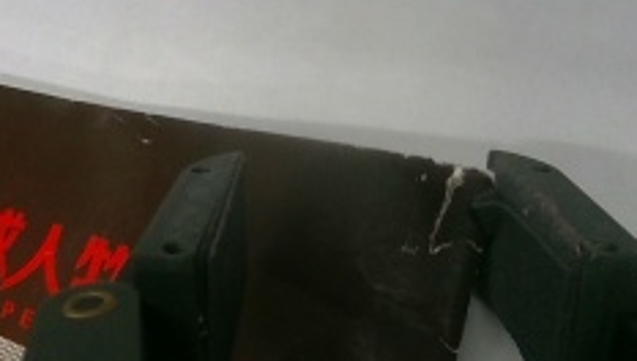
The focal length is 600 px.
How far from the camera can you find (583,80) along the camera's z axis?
115 mm

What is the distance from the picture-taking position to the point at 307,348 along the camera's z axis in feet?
0.308

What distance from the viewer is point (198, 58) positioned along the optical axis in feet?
0.480

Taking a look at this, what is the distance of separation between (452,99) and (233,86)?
51 millimetres

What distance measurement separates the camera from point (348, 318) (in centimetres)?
9.3

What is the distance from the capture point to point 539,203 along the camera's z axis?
0.259 feet

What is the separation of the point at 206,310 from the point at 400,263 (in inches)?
1.31

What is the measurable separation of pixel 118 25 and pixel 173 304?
110 millimetres

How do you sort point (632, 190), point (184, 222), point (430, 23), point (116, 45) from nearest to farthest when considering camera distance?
point (184, 222) < point (632, 190) < point (430, 23) < point (116, 45)

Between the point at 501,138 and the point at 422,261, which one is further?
the point at 501,138

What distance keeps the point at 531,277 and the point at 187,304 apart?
0.142 feet

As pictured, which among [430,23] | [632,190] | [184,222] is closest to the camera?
[184,222]

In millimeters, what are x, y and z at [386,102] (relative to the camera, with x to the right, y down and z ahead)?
(15, -17, 127)

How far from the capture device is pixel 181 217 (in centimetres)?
7.9

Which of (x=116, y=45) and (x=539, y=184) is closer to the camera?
(x=539, y=184)

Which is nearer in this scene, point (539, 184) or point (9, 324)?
point (539, 184)

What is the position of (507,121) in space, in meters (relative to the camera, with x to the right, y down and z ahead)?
(0.037, -0.012, 0.117)

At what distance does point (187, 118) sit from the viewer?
0.142m

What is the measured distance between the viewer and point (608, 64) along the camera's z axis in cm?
11.4

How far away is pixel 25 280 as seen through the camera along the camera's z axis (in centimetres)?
13.0

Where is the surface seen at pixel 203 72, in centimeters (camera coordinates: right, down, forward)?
(-2.8, -2.6, 14.4)

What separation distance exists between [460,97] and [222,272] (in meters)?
0.067

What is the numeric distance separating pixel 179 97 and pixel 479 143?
0.073 m
